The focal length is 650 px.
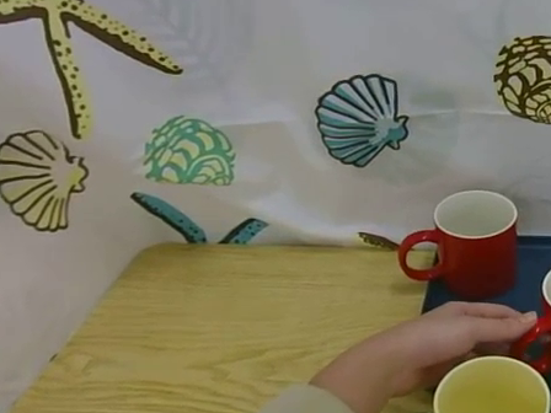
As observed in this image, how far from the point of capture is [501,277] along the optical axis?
2.061 feet

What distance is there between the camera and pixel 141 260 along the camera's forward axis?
0.82m

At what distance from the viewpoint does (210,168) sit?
0.69 metres

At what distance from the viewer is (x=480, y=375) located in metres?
0.45

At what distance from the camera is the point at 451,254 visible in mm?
618

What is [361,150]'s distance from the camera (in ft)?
2.13

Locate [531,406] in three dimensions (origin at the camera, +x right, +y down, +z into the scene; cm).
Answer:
(18.1, 16.7, 46.0)

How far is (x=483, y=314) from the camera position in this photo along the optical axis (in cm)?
49.4

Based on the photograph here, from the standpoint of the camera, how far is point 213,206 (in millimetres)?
769

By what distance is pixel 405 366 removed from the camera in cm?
45.7

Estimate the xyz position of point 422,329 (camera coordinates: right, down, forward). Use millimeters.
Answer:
(98, 97, 456)

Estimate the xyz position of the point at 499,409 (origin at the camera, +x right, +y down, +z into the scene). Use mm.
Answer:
(158, 169, 467)
